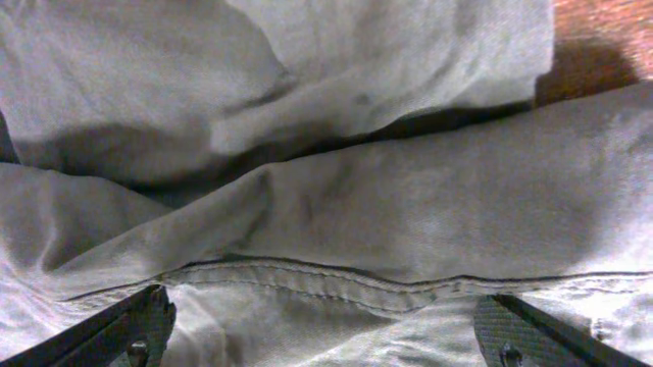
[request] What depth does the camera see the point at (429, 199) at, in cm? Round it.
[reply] 7 cm
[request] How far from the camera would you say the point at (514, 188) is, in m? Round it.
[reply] 0.07 m
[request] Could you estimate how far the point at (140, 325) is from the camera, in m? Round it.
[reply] 0.08 m
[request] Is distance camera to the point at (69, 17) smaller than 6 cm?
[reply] No
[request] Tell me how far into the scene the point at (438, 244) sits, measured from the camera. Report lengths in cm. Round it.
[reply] 7 cm
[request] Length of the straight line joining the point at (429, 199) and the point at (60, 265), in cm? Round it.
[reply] 9 cm
